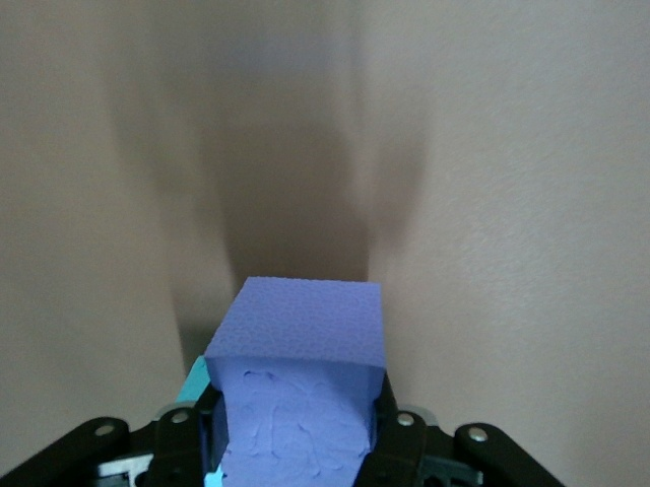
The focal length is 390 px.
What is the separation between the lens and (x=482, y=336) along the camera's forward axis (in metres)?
0.196

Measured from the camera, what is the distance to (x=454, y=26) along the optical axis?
15.3 cm

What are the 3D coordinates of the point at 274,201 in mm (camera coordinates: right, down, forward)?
(-26, -23, 191)

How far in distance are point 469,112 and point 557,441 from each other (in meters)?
0.181

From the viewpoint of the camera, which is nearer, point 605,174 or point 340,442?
point 340,442

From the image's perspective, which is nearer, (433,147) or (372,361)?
(372,361)

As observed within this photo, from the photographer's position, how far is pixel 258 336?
5.23 inches

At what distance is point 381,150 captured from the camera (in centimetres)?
17.4

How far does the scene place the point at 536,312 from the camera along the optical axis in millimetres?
187

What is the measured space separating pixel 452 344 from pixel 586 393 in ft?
0.235

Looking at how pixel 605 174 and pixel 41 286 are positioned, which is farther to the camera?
pixel 41 286

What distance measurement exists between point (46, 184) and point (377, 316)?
0.192 m

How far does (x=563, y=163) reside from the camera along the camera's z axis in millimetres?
163

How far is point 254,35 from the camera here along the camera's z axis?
0.167 meters

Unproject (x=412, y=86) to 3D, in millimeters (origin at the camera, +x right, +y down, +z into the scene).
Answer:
(35, -67, 163)

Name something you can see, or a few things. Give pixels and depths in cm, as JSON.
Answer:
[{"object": "light blue block", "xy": [193, 379], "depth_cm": 16.2}]

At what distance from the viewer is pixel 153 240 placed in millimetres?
211

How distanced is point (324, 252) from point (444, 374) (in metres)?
0.092
